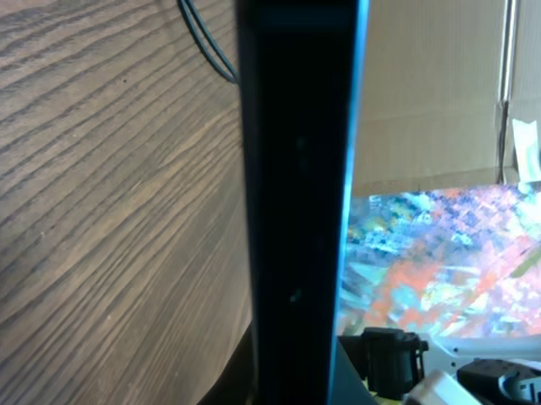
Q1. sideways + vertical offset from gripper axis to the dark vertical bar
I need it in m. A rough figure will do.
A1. That's 0.00 metres right and 0.07 metres up.

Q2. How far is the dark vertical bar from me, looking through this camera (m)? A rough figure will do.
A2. It's about 0.04 metres away.

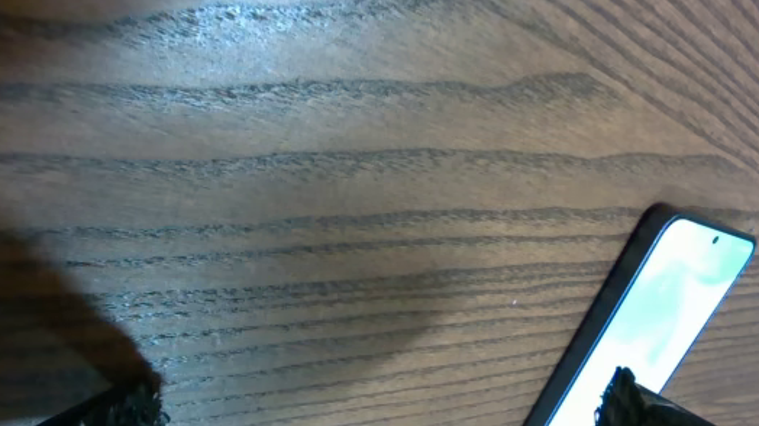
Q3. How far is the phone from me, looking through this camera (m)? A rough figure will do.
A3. It's about 0.16 metres away.

